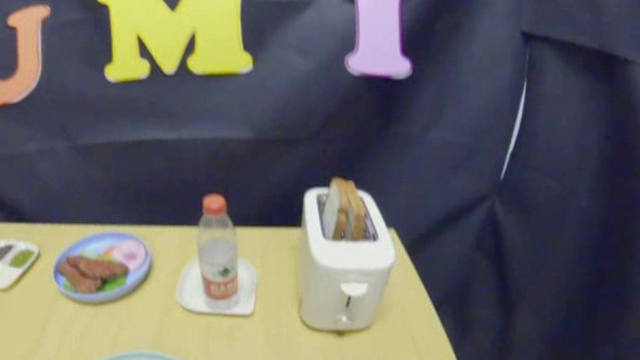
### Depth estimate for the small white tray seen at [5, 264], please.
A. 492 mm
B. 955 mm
A. 492 mm

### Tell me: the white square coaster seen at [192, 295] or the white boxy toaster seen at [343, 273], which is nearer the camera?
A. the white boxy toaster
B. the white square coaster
A. the white boxy toaster

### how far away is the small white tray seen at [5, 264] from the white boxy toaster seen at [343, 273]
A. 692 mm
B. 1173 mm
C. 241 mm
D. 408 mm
A. 692 mm

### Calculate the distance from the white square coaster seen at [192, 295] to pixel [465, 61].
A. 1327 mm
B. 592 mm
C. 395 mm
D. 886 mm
D. 886 mm

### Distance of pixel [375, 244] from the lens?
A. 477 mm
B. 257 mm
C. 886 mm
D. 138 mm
A. 477 mm

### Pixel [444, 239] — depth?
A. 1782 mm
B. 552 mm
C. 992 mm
C. 992 mm

